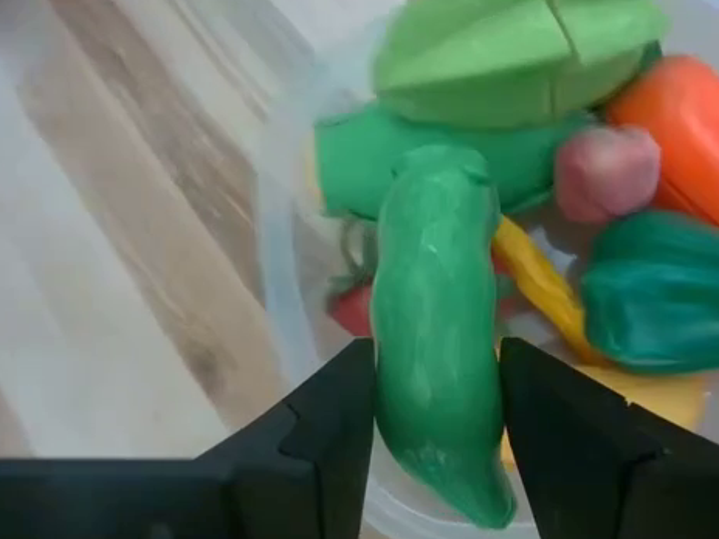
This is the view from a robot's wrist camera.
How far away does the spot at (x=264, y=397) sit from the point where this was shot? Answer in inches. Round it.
8
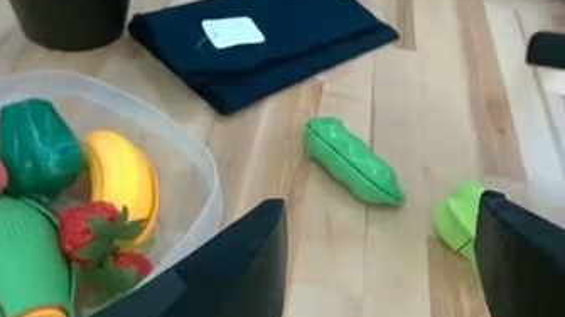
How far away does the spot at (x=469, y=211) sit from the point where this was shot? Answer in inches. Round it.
14
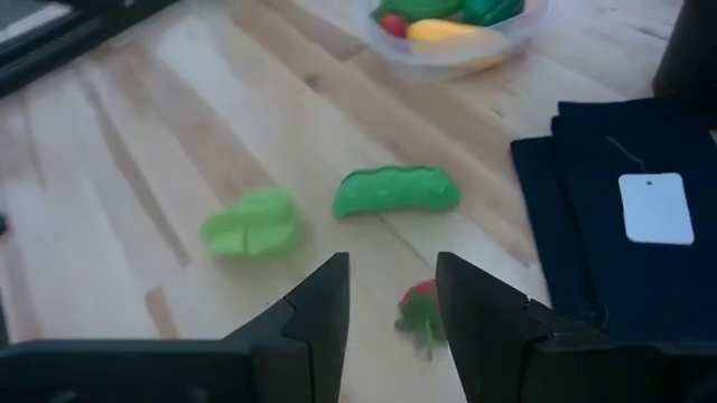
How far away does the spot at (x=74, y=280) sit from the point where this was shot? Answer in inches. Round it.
12
